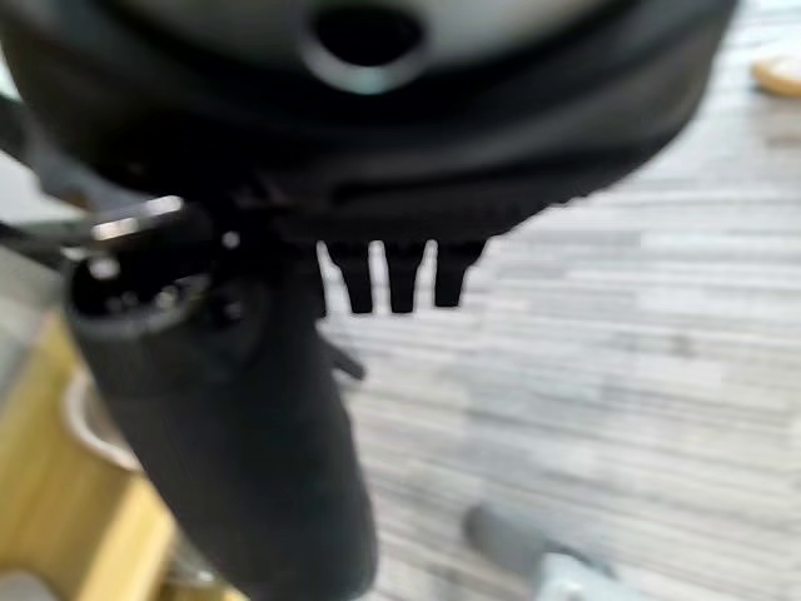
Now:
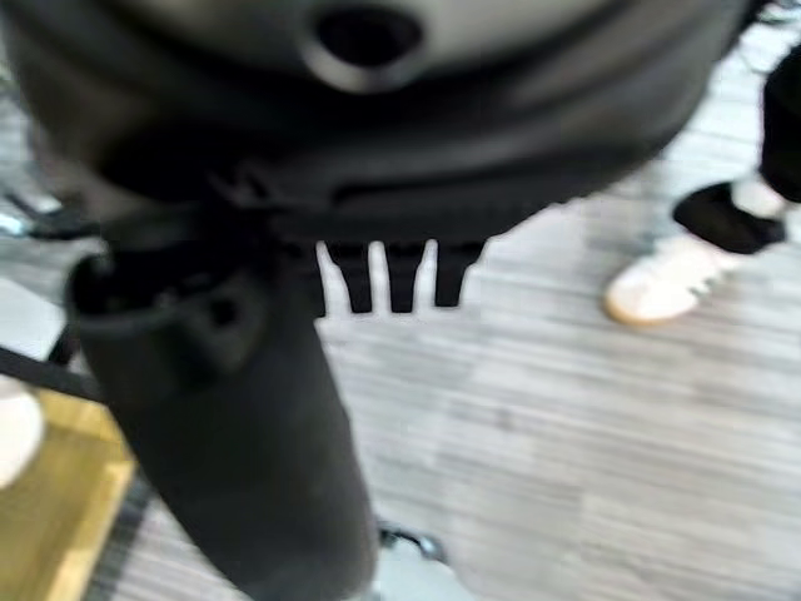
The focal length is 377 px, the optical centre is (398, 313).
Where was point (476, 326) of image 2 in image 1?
[635, 253]
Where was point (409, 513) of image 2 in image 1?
[575, 446]
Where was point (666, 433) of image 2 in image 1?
out of view
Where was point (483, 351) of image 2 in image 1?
[647, 277]
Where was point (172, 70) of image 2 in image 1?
on the gripper
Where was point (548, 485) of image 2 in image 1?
[746, 413]
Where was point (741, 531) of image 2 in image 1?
out of view
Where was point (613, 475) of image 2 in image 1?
out of view
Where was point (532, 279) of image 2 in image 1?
[702, 194]
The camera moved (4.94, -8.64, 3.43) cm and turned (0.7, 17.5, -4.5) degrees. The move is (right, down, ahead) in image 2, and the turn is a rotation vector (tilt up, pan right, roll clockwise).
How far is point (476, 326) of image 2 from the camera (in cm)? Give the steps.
In image 1: (635, 253)
Lens distortion: small
Corrected for the turn = (635, 253) rotated by (-0.7, -17.5, 4.5) degrees = (500, 277)
Shift in y = 277 - 326 = -49 px
Pixels from centre = 277 - 313 = -36 px
Depth = (focal length × move down - pixels from centre × move ahead) / shift = (377 × (-8.64) - (-36) × 3.43) / (-49) = (-3257.28 - (-123.48)) / (-49) = -3133.8 / (-49) = 64.0 cm
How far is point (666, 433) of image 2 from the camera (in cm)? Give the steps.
In image 1: out of view, so can't triangulate
Depth ≈ 55.0 cm
